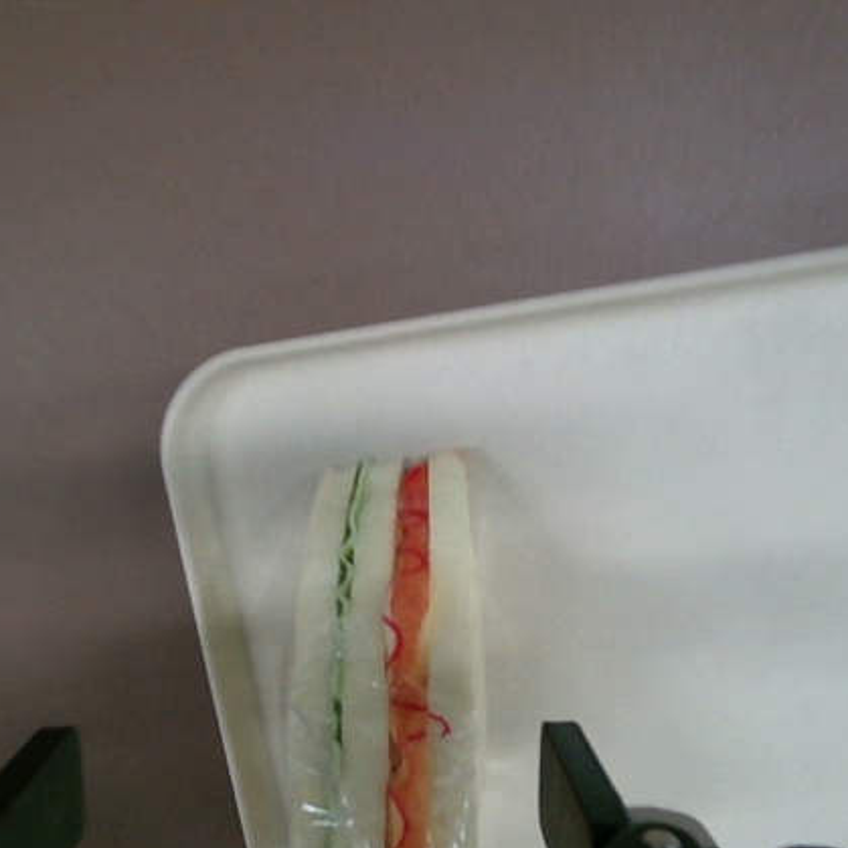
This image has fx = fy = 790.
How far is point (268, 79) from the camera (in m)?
0.238
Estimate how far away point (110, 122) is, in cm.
24.7
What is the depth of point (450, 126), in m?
0.233
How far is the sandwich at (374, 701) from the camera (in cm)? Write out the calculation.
Real size ≈ 4.9 cm
Opposite edges: (289, 699), (483, 705)
Size in the image = sqrt((483 - 289)^2 + (705 - 699)^2) = 194 px
Depth = focal length * real size / size in the image = 790 * 4.9 / 194 = 20.0 cm
